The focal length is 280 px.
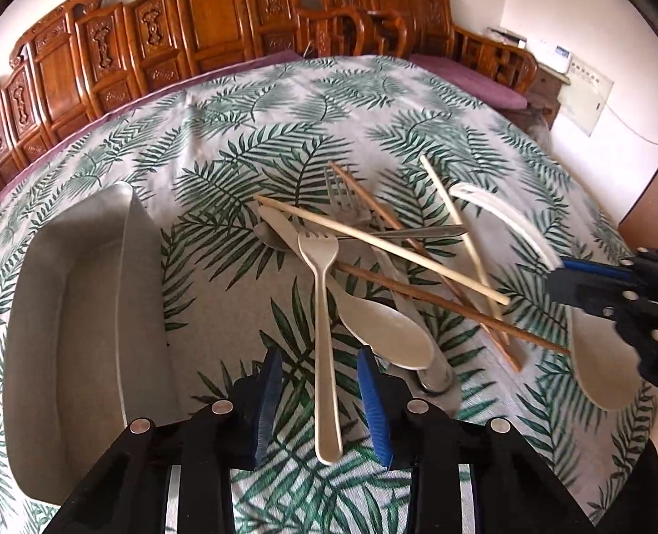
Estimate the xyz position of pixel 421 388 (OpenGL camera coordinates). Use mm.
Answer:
(51, -65, -135)

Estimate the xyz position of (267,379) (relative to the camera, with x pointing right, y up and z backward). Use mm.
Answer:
(-22, -40, -92)

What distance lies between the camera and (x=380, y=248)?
0.622 ft

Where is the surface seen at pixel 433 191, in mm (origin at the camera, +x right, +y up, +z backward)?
(93, 68, -231)

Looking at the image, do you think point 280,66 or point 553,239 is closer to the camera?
point 553,239

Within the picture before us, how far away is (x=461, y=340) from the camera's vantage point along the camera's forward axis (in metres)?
0.155

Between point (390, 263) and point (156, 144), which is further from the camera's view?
point (156, 144)

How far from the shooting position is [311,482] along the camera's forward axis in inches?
4.31

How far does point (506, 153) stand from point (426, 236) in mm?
236

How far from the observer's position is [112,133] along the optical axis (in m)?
0.337

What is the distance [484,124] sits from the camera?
13.32 inches

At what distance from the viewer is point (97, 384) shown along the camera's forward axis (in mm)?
127

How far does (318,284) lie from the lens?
15.5 cm

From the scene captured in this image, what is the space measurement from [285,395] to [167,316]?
94mm

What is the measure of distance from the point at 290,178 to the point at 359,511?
24.7 centimetres

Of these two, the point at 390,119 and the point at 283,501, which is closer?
the point at 283,501

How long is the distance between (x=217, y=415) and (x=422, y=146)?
305 mm

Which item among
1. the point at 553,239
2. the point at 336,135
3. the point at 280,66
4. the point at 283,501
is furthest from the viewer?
the point at 280,66

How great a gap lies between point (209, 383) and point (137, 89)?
122.2cm

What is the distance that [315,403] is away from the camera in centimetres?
13.1

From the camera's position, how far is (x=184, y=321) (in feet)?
0.518

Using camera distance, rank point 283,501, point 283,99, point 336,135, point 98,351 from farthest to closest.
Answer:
1. point 283,99
2. point 336,135
3. point 98,351
4. point 283,501
